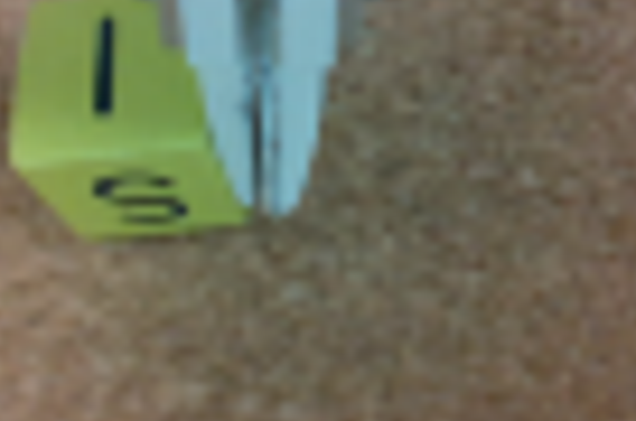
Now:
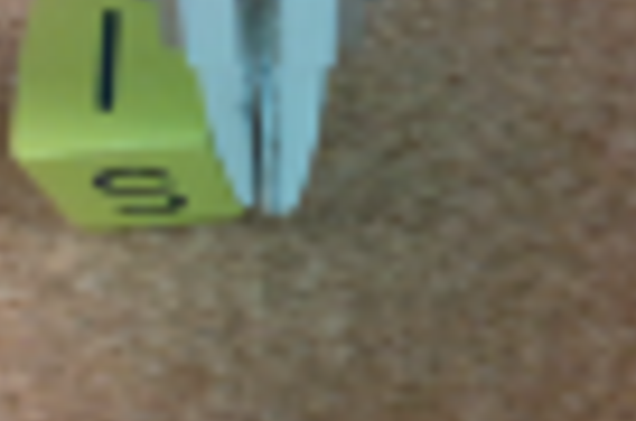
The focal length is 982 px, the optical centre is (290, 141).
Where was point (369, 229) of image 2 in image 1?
out of view
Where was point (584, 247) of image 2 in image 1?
[106, 276]
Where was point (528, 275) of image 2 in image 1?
[44, 306]
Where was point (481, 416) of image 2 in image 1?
out of view
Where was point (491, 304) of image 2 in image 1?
[1, 336]
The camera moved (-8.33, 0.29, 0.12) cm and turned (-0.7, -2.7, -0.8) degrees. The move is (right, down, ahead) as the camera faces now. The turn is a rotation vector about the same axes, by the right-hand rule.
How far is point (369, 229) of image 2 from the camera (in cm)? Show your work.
Same point in image 1: out of view, so can't triangulate
Estimated depth ≈ 19.3 cm
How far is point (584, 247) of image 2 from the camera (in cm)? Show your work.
Same point in image 1: (106, 276)
Lens distortion: small
Corrected for the turn = (106, 276) rotated by (0.7, 2.7, 0.8) degrees = (152, 261)
Disparity in x = 152 − 584 = -432 px
Pixels from centre = 152 − 290 = -138 px
Depth = (focal length × move right − pixels from centre × move ahead) ÷ disparity = (982 × (-8.33) − (-138) × 0.12) ÷ (-432) = (-8180.06 − (-16.56)) ÷ (-432) = -8163.5 ÷ (-432) = 18.9 cm
